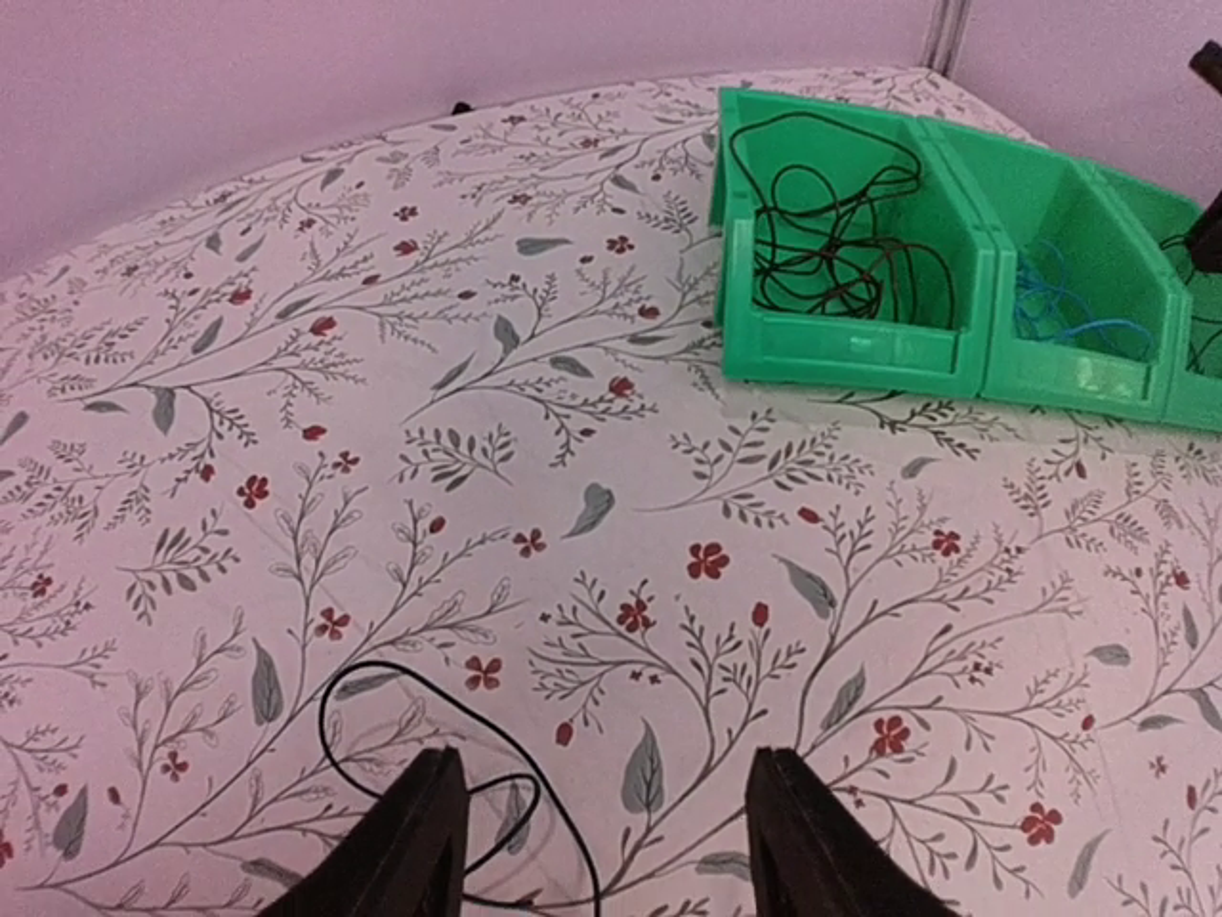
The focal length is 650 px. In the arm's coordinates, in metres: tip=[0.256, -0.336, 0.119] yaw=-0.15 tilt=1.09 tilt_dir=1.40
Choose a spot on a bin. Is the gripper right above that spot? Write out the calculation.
Bin: pixel (850, 354)
Spot straight below the gripper: (596, 826)
Offset right in the image: about 0.105 m
Offset up in the image: about 0.175 m
Image right, in the arm's axes = (cos(yaw), sin(yaw)) = (cos(-0.15), sin(-0.15)) = (0.989, -0.149)
Image up, in the arm's axes = (-sin(yaw), cos(yaw)) = (0.149, 0.989)
Move = offset right * image right + offset up * image up = 0.105 * (0.989, -0.149) + 0.175 * (0.149, 0.989) = (0.130, 0.157) m
Goal = tip + move = (0.256, -0.336) + (0.130, 0.157) = (0.386, -0.179) m
Distance to move = sqrt(0.130^2 + 0.157^2) = 0.204 m
Lined up (within 0.02 m)? 0.204 >= 0.02, so no
